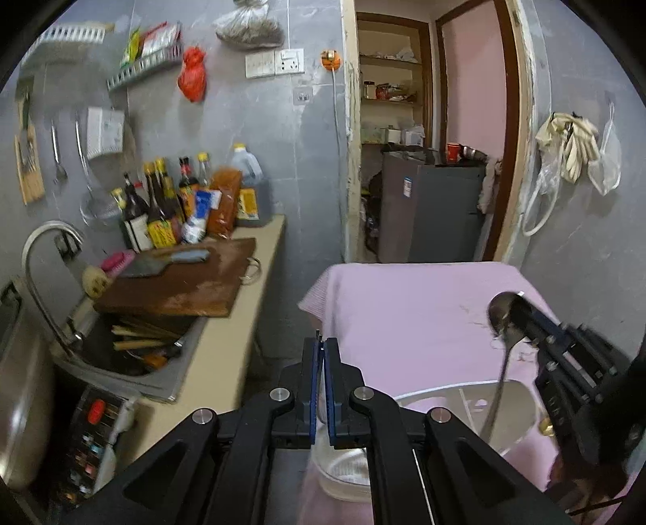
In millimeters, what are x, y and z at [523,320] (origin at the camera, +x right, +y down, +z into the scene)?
(158, 30, 143)

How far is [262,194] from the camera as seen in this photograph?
0.689 m

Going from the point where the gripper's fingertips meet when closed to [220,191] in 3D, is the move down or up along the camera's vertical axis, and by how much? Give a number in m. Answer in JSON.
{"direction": "up", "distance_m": 0.286}

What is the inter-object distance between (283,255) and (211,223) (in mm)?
302

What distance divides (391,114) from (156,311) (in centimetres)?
214.5

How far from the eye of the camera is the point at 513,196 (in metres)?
0.756

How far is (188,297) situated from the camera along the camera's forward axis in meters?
0.412

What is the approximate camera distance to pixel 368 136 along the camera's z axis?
1.713 meters

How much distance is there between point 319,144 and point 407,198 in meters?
0.713

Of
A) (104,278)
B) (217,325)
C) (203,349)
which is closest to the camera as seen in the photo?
(203,349)

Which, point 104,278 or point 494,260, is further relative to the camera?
point 494,260

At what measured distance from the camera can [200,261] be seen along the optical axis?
506 mm

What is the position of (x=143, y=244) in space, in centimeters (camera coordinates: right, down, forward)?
(-51.5, -10.8, 59.4)

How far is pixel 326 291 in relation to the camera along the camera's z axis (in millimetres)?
492

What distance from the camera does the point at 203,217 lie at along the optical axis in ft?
2.093

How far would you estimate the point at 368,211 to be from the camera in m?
1.785

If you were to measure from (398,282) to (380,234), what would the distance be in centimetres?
132.5

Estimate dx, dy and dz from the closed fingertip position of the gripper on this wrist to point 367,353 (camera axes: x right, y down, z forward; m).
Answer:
(0.070, 0.069, 0.216)

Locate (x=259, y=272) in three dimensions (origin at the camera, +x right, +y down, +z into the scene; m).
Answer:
(-0.126, -0.019, 0.518)

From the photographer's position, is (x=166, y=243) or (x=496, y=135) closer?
(x=166, y=243)

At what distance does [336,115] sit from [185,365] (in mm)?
729

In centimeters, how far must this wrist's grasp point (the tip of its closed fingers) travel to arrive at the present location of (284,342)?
104.3

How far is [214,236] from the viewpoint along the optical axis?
0.661 meters

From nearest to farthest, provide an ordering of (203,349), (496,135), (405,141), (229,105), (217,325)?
(203,349) < (217,325) < (229,105) < (496,135) < (405,141)

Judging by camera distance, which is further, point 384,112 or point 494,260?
point 384,112

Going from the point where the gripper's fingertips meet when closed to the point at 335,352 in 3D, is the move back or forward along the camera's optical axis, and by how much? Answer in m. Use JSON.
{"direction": "back", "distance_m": 0.024}

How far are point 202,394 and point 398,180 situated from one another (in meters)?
1.357
